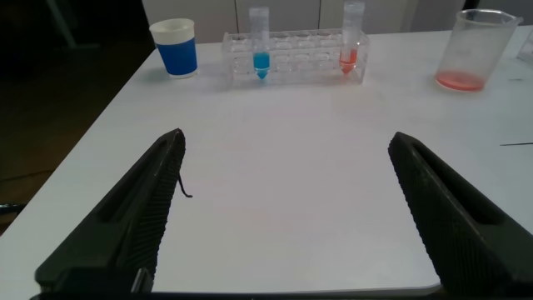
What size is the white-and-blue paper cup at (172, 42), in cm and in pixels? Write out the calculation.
True size ≈ 10.7 cm
Edge pixels: (171, 19), (175, 78)
Size in pixels = √((175 − 171)² + (78 − 19)²) = 59 px
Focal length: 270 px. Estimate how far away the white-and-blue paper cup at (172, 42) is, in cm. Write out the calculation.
Depth = focal length × true size ÷ size in pixels = 270 × 10.7 ÷ 59 = 49.0 cm
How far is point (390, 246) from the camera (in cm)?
23.8
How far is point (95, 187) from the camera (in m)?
0.310
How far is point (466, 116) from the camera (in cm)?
37.9
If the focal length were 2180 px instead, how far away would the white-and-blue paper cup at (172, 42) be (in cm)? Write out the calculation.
Depth = focal length × true size ÷ size in pixels = 2180 × 10.7 ÷ 59 = 395.4 cm
